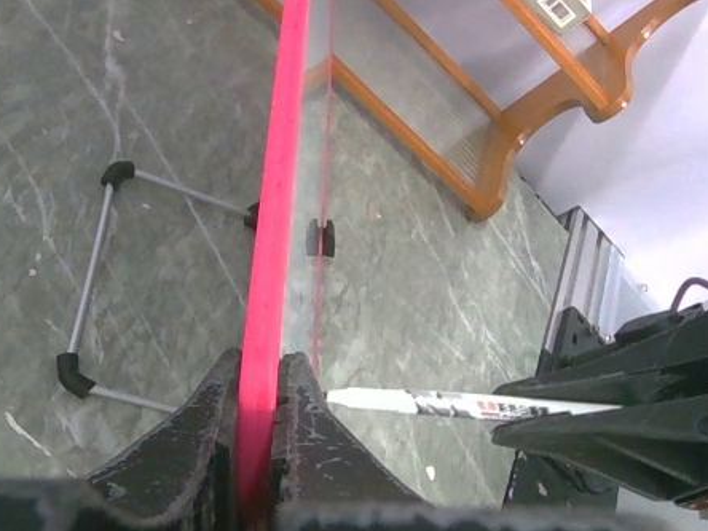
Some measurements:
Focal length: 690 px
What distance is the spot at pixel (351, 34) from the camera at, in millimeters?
About 689 millimeters from the camera.
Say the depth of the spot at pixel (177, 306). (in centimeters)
Somewhere near 41 centimeters.
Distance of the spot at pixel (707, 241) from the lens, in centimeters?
Roughly 85 centimeters.
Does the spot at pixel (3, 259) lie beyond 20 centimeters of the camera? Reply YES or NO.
YES
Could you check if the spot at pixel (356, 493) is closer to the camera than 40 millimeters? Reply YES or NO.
NO
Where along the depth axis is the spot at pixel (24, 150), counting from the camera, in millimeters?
386 millimeters, roughly.
